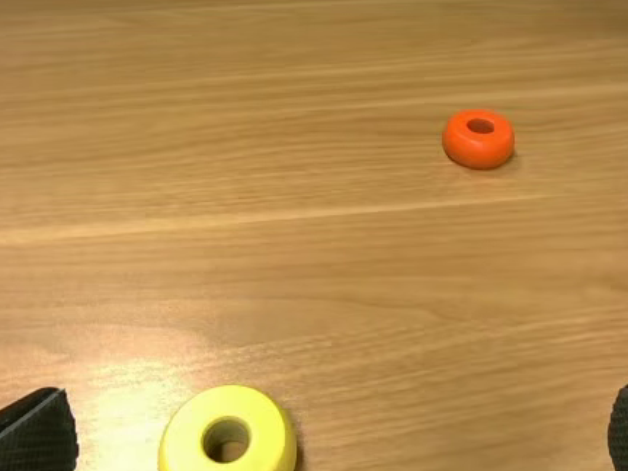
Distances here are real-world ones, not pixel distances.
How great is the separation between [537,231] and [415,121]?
0.119m

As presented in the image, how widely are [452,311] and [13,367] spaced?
0.634 feet

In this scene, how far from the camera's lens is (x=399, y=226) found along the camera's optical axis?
0.306 metres

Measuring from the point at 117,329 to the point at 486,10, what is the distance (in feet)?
1.419

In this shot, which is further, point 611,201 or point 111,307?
point 611,201

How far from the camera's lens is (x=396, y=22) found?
0.492 metres

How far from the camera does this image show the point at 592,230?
0.303 metres

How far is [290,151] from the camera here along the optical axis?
0.354 m

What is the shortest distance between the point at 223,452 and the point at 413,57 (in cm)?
34.1

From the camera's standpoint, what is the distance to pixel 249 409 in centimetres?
20.7

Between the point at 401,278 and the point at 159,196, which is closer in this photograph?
the point at 401,278

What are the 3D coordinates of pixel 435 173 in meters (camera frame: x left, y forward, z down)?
(-0.073, 0.338, -0.037)

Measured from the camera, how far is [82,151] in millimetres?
354

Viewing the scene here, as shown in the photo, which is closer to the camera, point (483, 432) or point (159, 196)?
point (483, 432)

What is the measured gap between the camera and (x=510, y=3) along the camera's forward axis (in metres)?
0.523

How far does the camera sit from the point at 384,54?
44.9cm

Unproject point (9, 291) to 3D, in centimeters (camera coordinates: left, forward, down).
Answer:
(14.4, 27.4, 2.6)
